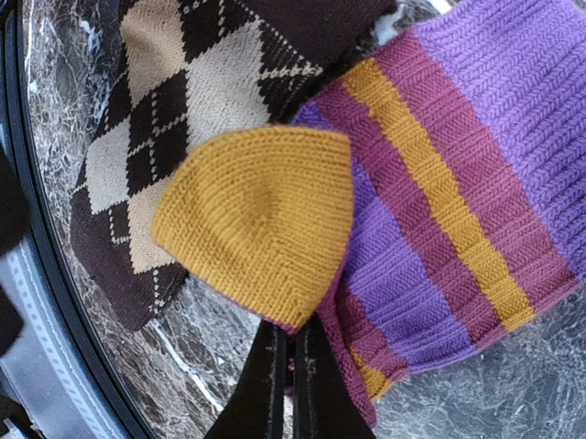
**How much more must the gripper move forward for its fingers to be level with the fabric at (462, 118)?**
around 1.7 centimetres

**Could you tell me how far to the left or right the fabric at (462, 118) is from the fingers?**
4.1 centimetres right

